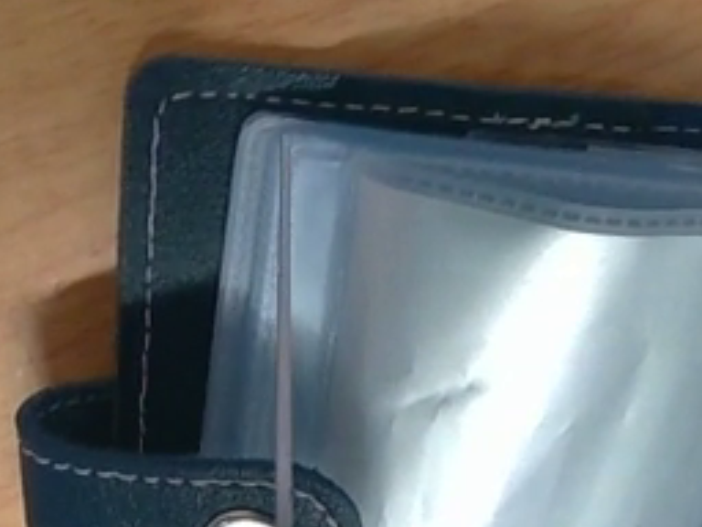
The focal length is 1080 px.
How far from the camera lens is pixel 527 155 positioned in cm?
11.9

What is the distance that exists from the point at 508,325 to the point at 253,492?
3.3 centimetres

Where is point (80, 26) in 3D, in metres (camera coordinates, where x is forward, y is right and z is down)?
(0.116, -0.029, -0.025)

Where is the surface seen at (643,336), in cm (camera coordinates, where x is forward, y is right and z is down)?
(11.7, 3.1, 0.8)

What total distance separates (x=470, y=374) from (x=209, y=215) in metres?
0.034

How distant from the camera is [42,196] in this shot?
12.3 cm

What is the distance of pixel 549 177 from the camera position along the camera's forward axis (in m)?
0.115

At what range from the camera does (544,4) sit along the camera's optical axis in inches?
4.80

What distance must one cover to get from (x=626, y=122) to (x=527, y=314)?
0.027m

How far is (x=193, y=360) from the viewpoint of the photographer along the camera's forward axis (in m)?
0.130

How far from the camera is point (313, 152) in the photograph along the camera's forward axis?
0.115 metres

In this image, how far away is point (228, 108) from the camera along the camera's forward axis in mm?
119

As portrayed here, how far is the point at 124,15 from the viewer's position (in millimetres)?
116

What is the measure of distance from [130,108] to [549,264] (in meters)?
0.048

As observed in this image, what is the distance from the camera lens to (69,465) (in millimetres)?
118

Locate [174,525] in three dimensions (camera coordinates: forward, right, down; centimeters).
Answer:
(11.8, -2.0, 2.9)

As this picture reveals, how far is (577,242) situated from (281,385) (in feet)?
0.118
